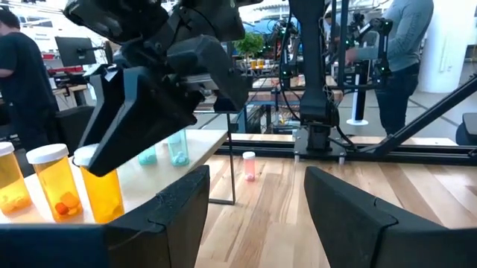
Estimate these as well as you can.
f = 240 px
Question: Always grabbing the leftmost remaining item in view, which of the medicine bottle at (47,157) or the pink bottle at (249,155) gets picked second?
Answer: The pink bottle.

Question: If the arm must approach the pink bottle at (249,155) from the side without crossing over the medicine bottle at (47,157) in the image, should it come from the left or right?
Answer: Right.

